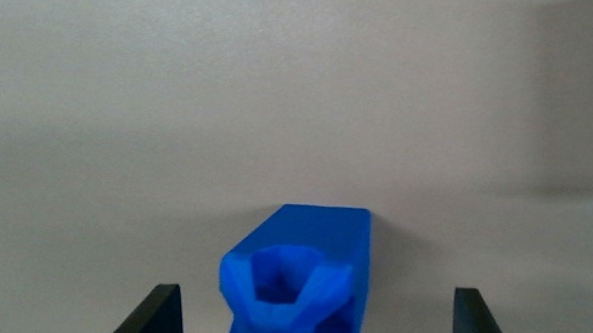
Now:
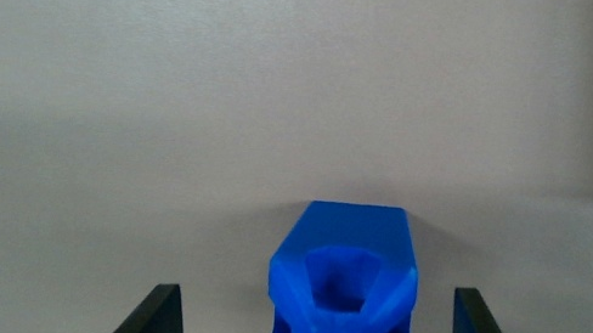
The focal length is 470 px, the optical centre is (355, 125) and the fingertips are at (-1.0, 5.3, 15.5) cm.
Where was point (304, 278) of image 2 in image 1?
[248, 275]
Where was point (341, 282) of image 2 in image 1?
[289, 278]
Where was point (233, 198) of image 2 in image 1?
[212, 204]
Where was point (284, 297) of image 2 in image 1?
[231, 291]
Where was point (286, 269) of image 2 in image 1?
[233, 266]
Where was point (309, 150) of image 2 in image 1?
[279, 156]
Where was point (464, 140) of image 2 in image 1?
[424, 142]
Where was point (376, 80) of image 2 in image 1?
[338, 90]
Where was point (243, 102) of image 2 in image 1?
[218, 115]
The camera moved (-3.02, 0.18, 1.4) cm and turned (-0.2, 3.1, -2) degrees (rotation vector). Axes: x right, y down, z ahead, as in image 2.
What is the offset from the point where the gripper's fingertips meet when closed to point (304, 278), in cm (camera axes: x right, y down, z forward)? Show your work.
Match in image 1: (248, 275)
Lens distortion: small
Corrected for the turn = (248, 275) rotated by (0.2, -3.1, 2) degrees = (216, 271)
Parallax in x = 216 - 304 = -88 px
Pixels from centre = 216 - 355 = -139 px
Depth = (focal length * move right - pixels from centre * move ahead) / parallax = (470 * (-3.02) - (-139) * 1.4) / (-88) = (-1419.4 - (-194.6)) / (-88) = -1224.8 / (-88) = 13.9 cm
Right of the camera = (x - centre x) * depth / focal length = (304 - 355) * 13.9 / 470 = -1.5 cm
Down from the camera = (y - centre y) * depth / focal length = (278 - 125) * 13.9 / 470 = 4.5 cm
Offset = (right, down, depth) - fingertips = (-1.5, 4.5, 13.9) - (-1.0, 5.3, 15.5) = (-0.5, -0.8, -1.6) cm
Between the fingers? yes
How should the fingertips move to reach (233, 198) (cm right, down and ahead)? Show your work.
Match in image 1: (212, 204)
Lens distortion: small
Corrected for the turn = (212, 204) rotated by (0.2, -3.1, 2) degrees = (181, 198)
Parallax in x = 181 - 233 = -52 px
Pixels from centre = 181 - 355 = -174 px
Depth = (focal length * move right - pixels from centre * move ahead) / parallax = (470 * (-3.02) - (-174) * 1.4) / (-52) = (-1419.4 - (-243.6)) / (-52) = -1175.8 / (-52) = 22.6 cm
Right of the camera = (x - centre x) * depth / focal length = (233 - 355) * 22.6 / 470 = -5.9 cm
Down from the camera = (y - centre y) * depth / focal length = (198 - 125) * 22.6 / 470 = 3.5 cm
Offset = (right, down, depth) - fingertips = (-5.9, 3.5, 22.6) - (-1.0, 5.3, 15.5) = (-4.9, -1.8, 7.1) cm
Between the fingers? no
